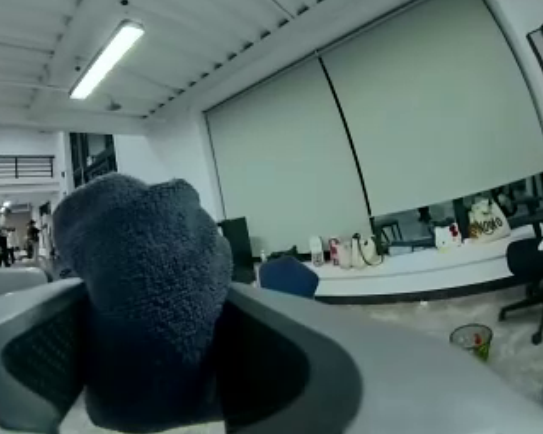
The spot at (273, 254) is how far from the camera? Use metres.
3.253 metres.

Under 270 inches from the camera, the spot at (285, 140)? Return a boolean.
True

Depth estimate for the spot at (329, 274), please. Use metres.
Approximately 2.834 metres.

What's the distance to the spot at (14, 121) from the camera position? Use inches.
The depth is 75.9 inches.

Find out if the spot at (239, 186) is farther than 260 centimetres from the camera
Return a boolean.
True

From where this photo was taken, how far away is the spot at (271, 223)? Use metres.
The camera is 3.350 metres from the spot at (271, 223).

